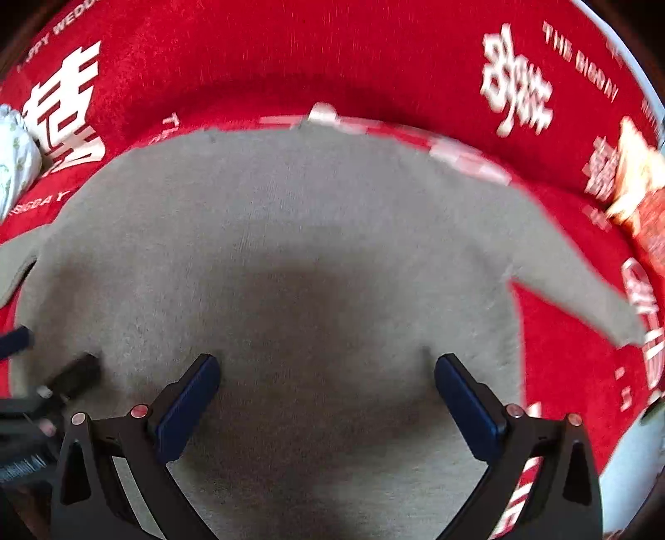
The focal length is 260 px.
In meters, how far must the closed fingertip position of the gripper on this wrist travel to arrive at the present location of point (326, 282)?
0.040

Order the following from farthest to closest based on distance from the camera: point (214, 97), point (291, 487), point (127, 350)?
point (214, 97)
point (127, 350)
point (291, 487)

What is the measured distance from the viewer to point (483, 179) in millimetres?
231

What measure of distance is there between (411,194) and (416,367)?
5.57 inches

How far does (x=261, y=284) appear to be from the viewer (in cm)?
13.9

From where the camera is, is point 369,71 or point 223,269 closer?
point 223,269

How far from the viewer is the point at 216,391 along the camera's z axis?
103 mm

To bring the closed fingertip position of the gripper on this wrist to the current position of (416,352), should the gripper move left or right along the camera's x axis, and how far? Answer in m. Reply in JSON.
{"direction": "right", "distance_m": 0.046}

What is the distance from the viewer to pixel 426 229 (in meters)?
0.173

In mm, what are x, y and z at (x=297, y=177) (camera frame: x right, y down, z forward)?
(-23, -87, 197)

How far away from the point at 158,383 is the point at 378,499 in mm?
124

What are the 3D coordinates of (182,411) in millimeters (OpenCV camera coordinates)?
(-50, 44, 71)

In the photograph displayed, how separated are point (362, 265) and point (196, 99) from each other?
1.202ft

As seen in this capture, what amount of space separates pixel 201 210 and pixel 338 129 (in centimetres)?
18.5

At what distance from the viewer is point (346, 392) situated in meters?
0.112

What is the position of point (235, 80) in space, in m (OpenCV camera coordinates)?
(-0.125, -0.281, 0.254)

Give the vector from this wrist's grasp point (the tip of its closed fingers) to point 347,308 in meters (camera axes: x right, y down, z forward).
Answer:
(0.010, -0.023, 0.006)

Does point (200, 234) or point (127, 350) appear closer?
point (127, 350)

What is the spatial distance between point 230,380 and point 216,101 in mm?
383

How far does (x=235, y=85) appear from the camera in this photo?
0.262 m

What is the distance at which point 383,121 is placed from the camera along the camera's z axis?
0.326 metres

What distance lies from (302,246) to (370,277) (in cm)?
4.5

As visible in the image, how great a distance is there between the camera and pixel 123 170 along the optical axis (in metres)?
0.205

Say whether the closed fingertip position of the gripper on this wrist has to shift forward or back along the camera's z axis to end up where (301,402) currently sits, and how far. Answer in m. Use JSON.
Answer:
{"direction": "back", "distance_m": 0.020}

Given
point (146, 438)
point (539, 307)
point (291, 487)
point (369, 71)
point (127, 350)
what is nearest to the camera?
point (146, 438)

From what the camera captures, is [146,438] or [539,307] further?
[539,307]

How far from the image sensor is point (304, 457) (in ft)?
0.314
